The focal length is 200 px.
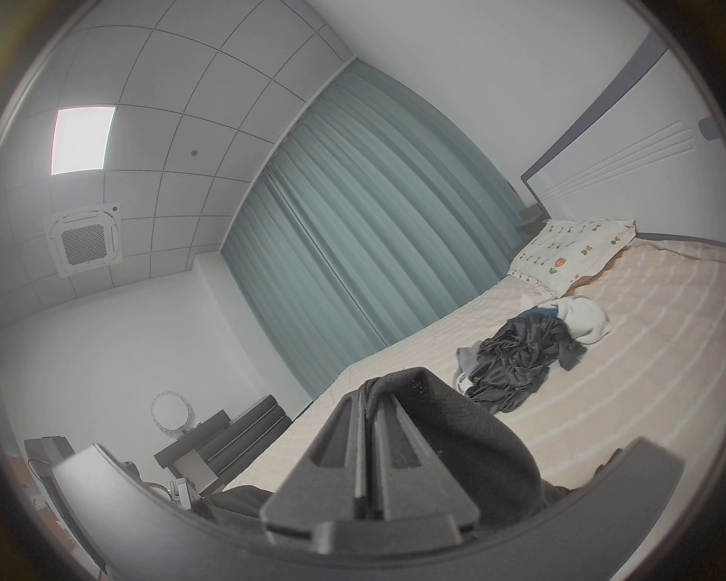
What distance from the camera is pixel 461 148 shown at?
126.1 centimetres

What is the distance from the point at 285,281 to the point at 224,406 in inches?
74.47

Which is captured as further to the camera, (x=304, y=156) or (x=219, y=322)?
(x=219, y=322)

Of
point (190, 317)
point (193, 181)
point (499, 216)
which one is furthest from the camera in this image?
point (190, 317)

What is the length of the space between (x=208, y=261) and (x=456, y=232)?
340.8 centimetres

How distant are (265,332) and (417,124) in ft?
10.376

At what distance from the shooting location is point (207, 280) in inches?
96.84

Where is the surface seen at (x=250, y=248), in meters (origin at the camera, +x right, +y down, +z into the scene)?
(-1.570, -0.591, 2.488)

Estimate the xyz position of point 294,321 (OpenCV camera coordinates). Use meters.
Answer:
(-0.875, 0.396, 2.424)

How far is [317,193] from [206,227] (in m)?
1.793

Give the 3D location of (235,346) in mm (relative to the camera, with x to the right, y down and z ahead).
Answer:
(-1817, 795, 2433)

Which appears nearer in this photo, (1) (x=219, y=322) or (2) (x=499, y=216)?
(2) (x=499, y=216)

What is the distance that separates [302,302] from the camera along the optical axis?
7.484 feet

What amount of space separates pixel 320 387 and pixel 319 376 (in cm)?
20.6

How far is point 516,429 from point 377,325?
1.657 meters

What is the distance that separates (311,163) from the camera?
181.8 centimetres

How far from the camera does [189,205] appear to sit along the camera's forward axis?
1.753 m

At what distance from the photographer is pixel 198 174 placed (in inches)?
60.48

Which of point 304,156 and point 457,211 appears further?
point 304,156

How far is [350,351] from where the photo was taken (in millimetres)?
2160

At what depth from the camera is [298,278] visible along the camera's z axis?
2.226 m

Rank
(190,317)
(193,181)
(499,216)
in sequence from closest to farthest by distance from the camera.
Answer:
(499,216) < (193,181) < (190,317)

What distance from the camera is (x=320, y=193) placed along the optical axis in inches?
73.05
